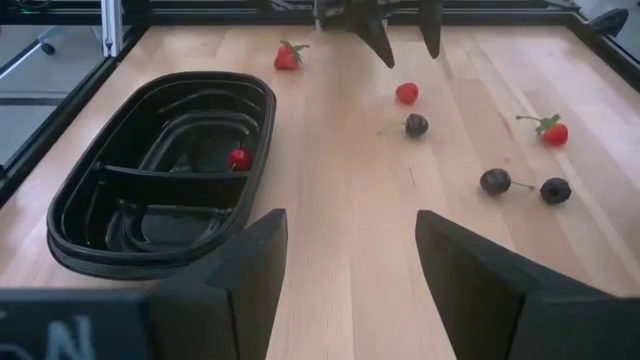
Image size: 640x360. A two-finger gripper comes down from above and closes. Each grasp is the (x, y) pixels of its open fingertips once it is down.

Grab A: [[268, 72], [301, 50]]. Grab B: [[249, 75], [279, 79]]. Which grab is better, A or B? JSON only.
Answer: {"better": "A", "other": "misses"}

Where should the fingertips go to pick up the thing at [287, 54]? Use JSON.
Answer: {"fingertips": [[270, 63], [304, 58]]}

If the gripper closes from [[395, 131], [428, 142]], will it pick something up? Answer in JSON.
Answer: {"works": false, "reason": "slips"}

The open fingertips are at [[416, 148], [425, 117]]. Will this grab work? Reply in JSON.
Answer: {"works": true}

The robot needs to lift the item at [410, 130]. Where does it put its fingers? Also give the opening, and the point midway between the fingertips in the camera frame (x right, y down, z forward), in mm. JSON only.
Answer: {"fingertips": [[402, 121], [424, 140]], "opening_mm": 38, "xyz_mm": [106, -57, 370]}

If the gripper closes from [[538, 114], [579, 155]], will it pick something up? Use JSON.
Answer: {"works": true}

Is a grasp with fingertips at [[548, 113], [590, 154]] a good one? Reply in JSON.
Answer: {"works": false, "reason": "slips"}

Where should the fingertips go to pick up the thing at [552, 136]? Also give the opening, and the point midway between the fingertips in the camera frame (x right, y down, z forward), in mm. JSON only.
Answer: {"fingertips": [[519, 132], [577, 136]], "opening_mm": 63, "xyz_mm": [259, -53, 364]}

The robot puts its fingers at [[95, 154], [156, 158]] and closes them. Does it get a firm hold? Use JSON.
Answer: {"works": true}

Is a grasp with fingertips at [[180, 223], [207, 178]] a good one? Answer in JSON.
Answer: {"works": true}

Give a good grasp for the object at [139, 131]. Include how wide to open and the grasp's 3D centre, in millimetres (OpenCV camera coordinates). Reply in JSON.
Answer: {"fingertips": [[214, 144], [282, 141]], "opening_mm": 68, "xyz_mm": [-72, -38, 325]}

